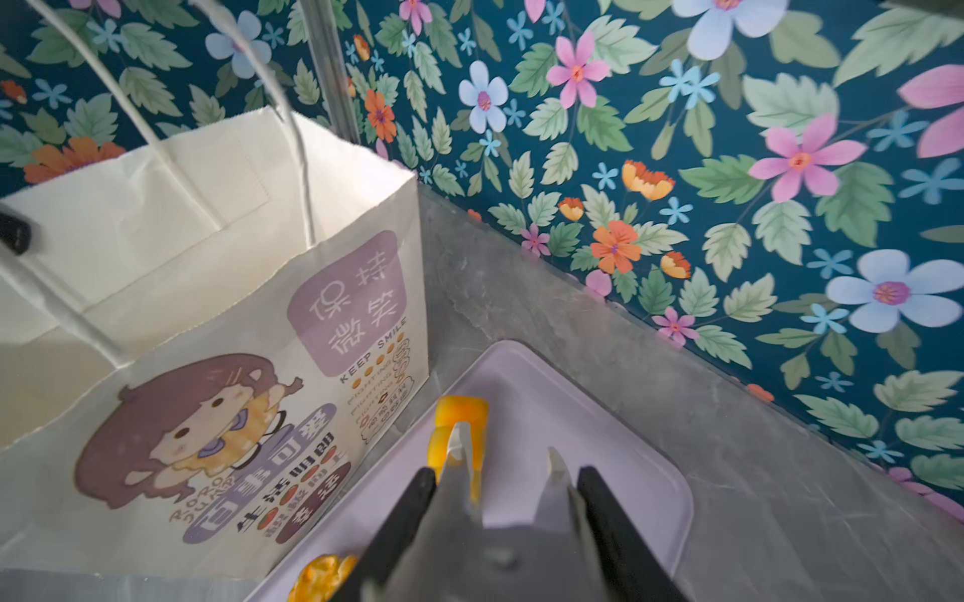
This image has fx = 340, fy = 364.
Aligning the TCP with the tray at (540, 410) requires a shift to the right.
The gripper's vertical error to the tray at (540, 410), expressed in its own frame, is 8.1 in down.
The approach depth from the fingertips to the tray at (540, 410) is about 9.4 in.
